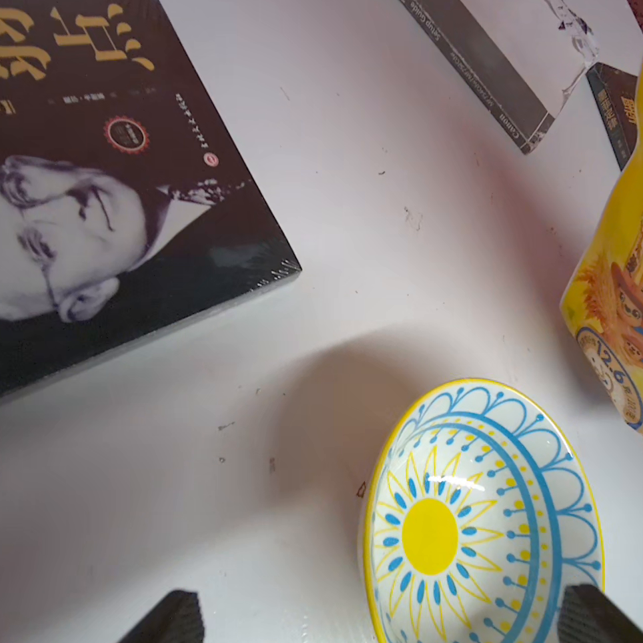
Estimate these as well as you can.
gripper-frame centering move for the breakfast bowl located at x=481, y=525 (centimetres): 5.0 right, 8.5 down
